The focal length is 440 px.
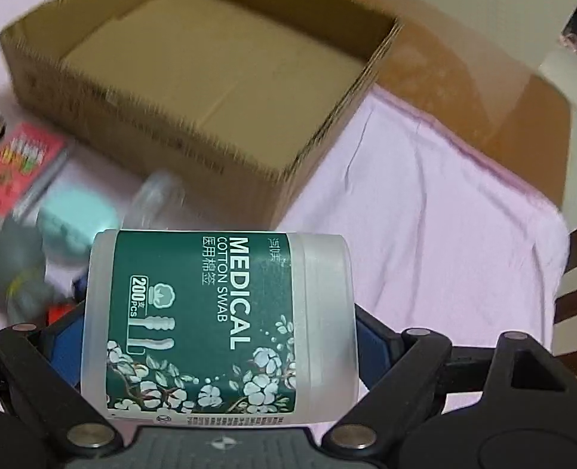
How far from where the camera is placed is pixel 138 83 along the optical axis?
347mm

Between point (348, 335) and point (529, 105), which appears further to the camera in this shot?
point (529, 105)

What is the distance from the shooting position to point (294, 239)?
12.9 centimetres

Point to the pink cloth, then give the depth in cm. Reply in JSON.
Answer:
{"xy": [418, 224], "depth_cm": 35.0}

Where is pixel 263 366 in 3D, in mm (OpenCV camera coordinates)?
(-6, 35, 114)

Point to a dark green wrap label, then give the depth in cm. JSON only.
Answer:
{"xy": [221, 320], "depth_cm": 11.6}

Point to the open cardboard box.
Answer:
(334,129)

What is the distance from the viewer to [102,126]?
0.936ft

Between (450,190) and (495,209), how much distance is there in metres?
0.050

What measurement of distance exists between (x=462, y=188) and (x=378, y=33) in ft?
0.552

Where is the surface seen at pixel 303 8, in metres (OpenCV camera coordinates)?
(0.021, -0.228, 0.412)

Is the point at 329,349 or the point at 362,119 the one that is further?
the point at 362,119

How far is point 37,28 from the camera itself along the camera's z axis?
0.969ft

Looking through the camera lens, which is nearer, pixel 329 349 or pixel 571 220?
pixel 329 349

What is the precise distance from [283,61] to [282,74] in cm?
2.1

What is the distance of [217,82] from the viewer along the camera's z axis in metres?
0.366

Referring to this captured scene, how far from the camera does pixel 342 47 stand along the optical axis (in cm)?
42.7

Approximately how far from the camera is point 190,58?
37.5 centimetres

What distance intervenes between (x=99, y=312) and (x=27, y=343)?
0.103 feet

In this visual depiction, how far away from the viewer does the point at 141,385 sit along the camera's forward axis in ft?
0.346
